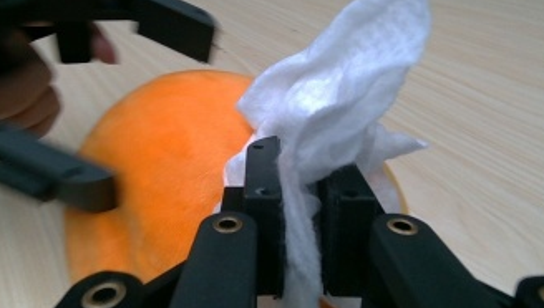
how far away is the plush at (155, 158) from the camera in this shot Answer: Maybe 4.2 in.
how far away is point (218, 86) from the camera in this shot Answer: Maybe 5.2 in.
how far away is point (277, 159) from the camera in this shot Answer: Maybe 3.4 in.
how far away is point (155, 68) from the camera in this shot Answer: Maybe 14.0 in.
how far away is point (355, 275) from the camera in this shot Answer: Maybe 3.1 in.
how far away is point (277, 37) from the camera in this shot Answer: Maybe 15.2 in.
